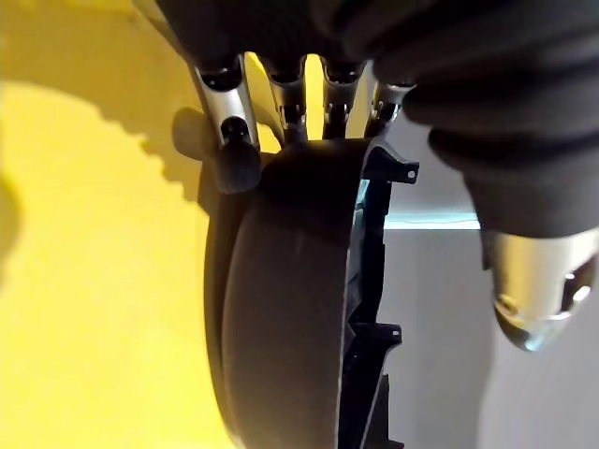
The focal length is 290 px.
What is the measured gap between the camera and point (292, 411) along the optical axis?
81mm

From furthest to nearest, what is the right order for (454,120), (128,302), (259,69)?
1. (259,69)
2. (128,302)
3. (454,120)

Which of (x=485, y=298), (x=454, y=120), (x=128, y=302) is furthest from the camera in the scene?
(x=485, y=298)

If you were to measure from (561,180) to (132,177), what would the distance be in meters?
0.09

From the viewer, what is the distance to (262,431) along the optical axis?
0.285 feet

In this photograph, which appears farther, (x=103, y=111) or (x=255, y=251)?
(x=255, y=251)

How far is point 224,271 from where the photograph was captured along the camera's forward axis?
87mm

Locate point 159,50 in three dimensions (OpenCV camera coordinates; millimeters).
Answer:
(-33, -43, 66)

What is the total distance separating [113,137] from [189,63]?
0.02 meters

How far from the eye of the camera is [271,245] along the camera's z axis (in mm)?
85

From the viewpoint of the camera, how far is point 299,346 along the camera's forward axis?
0.08 meters

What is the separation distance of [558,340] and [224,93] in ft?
2.76

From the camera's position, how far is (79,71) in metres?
0.07

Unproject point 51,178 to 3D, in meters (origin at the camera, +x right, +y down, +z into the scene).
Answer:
(-0.061, -0.015, 0.071)

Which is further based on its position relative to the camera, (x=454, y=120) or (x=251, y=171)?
(x=251, y=171)

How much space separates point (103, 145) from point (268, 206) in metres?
0.04

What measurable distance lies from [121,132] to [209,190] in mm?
25

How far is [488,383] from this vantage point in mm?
715

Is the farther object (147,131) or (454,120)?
(147,131)

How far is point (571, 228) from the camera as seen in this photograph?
0.06m

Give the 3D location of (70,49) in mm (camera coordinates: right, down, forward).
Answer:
(-57, -47, 71)

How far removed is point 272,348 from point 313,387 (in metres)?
0.01

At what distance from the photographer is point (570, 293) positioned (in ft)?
0.24
